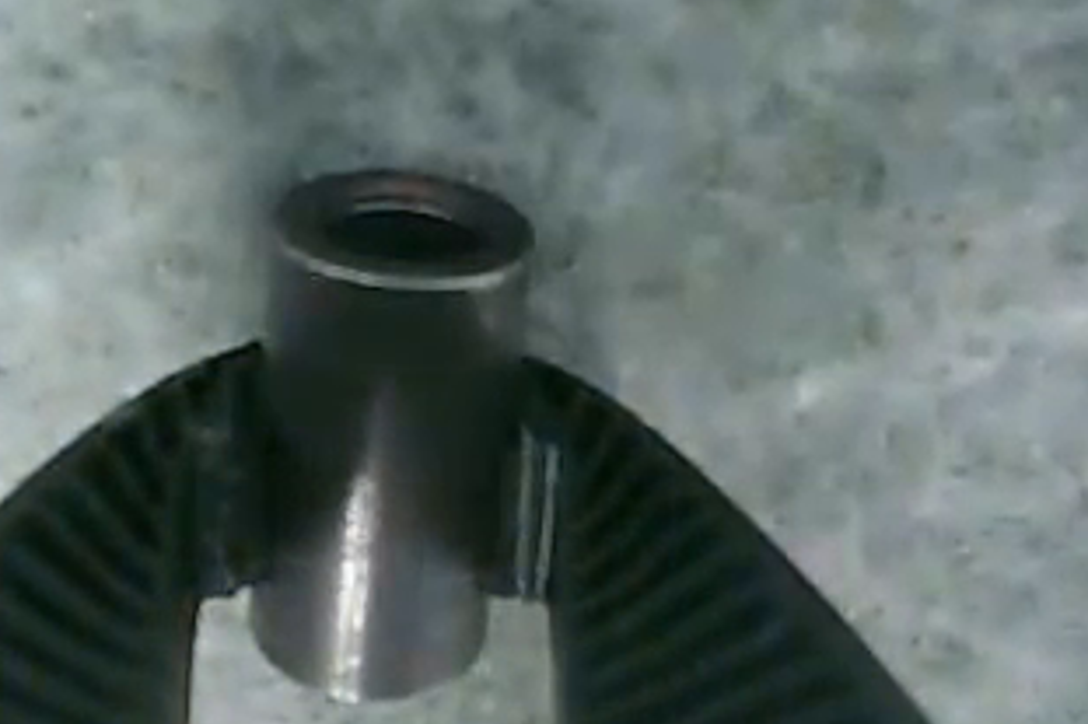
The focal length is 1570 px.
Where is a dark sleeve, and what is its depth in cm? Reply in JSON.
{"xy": [393, 306], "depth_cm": 10.5}
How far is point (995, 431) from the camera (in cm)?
13.0
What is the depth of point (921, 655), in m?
0.14
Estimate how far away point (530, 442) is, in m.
0.12
